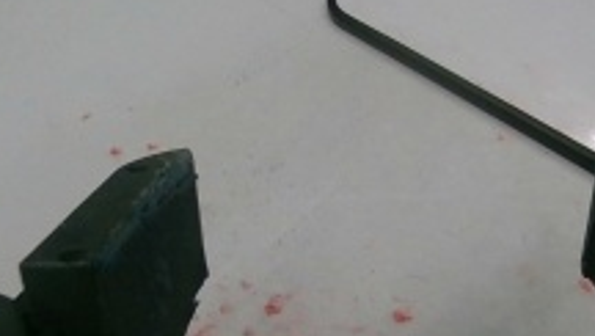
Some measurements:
When you look at this photo, can you tell me which of the two, the surface at x=549, y=301 or the surface at x=166, y=185, is positioned farther away from the camera that took it? Answer in JSON.
Answer:
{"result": "surface at x=549, y=301"}
Determine the distance from the surface at x=166, y=185 to the surface at x=293, y=4. Answer in millimetres. Answer in JSON.
Answer:
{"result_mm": 156}
distance from camera to the surface at x=535, y=155? Answer in millimetres. Answer in JSON.
Answer:
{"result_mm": 166}
Could you estimate how much farther the surface at x=378, y=70 is from the camera than the surface at x=522, y=114? Answer in millimetres. Answer in JSON.
Answer:
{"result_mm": 31}
Find the depth of the surface at x=342, y=34. Answer in millimetres. Answer in JSON.
Answer:
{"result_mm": 221}
